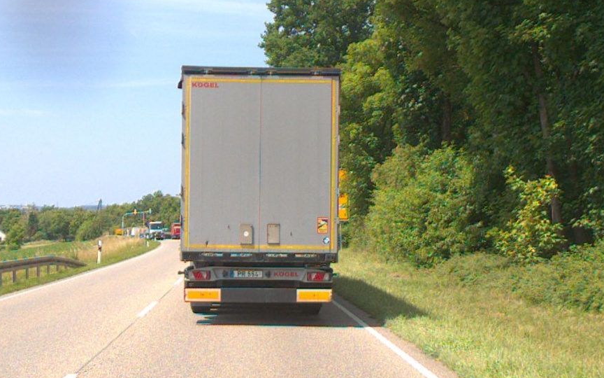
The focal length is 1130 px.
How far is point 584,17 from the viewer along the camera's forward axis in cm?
2645

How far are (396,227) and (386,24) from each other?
9.97m

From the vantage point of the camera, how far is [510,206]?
31629 mm

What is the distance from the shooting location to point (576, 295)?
71.6 feet

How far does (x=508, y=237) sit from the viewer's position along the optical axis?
104 ft

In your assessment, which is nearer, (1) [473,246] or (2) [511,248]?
(2) [511,248]

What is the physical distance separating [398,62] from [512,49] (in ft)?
59.3

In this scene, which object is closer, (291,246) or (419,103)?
(291,246)

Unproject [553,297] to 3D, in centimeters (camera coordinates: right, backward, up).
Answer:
(505, -2290, -209)

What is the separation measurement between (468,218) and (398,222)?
4635mm

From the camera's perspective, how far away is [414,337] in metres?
16.2

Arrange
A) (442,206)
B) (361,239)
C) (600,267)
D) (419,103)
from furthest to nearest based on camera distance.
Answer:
(361,239)
(419,103)
(442,206)
(600,267)

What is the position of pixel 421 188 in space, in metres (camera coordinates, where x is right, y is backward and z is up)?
(3.91, -37.13, 0.01)

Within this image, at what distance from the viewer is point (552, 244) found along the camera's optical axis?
26.6 metres

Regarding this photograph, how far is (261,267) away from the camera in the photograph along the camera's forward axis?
20.8m

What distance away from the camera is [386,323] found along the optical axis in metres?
19.0

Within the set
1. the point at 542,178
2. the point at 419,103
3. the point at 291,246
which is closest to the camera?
the point at 291,246

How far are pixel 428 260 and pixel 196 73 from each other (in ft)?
64.9

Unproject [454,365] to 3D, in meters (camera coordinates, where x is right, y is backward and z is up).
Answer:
(1.75, -12.99, -1.93)

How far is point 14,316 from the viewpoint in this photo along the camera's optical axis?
2089cm

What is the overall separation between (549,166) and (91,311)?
13457 mm

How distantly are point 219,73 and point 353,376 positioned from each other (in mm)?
6909

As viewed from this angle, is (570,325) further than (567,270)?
No
